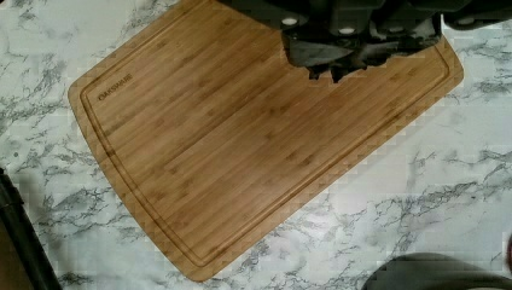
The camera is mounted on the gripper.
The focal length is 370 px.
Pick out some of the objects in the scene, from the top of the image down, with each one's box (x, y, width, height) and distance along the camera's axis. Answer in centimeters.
- wooden cutting board: [69, 0, 393, 282]; 44.8 cm
- black plastic part: [0, 168, 62, 122]; 37.6 cm
- wooden cutting board: [0, 220, 33, 70]; 36.6 cm

